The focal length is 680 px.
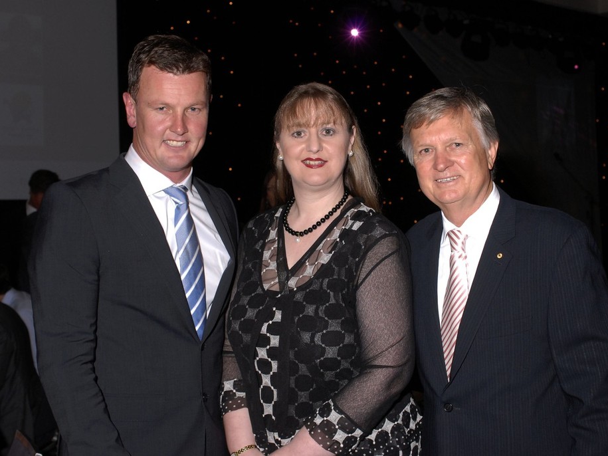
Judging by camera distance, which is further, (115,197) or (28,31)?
(28,31)

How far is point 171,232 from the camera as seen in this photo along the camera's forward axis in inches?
84.7

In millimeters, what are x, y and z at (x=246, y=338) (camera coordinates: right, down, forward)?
(-191, 365, 2233)

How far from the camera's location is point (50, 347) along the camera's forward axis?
6.26 feet

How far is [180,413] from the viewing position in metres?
2.07

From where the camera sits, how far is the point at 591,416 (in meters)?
1.79

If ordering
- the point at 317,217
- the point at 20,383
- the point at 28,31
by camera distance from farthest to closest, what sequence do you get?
the point at 28,31, the point at 20,383, the point at 317,217

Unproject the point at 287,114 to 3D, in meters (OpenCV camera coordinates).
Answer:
(-0.06, -0.40, 2.35)

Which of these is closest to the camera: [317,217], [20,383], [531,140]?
[317,217]

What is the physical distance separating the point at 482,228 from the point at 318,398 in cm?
74

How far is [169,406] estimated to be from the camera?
2.05 metres

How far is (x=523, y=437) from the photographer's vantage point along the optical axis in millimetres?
1875

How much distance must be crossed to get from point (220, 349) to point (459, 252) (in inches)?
33.0

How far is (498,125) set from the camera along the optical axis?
8.54m

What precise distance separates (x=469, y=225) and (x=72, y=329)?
1.22 meters

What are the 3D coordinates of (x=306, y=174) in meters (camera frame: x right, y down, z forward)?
(0.01, -0.18, 2.29)

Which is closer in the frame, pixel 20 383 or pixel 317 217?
pixel 317 217

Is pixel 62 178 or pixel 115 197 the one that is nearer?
pixel 115 197

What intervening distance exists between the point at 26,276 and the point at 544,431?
4670 millimetres

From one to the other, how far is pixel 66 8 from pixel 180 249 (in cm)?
421

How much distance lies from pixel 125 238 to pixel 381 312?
0.80 meters

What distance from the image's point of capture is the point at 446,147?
2.11 meters

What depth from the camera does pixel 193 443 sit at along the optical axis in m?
2.11
